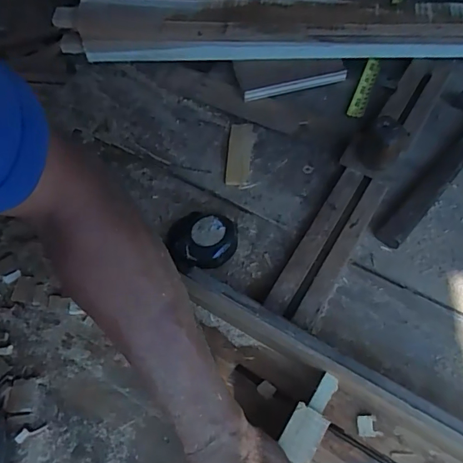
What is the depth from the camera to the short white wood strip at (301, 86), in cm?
63.5
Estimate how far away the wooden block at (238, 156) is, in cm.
59.1
